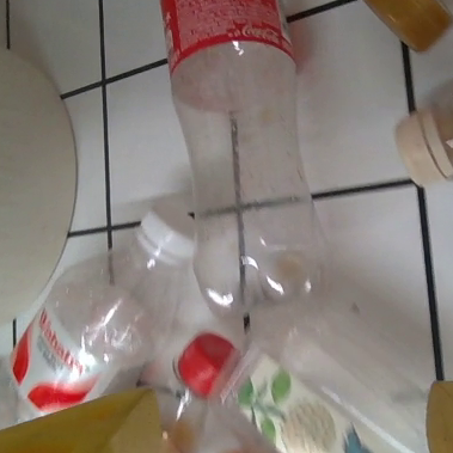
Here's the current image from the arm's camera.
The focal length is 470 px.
The gripper tips — how far from the orange-red label at x=224, y=0? Answer: The orange-red label at x=224, y=0 is 7.3 in away.
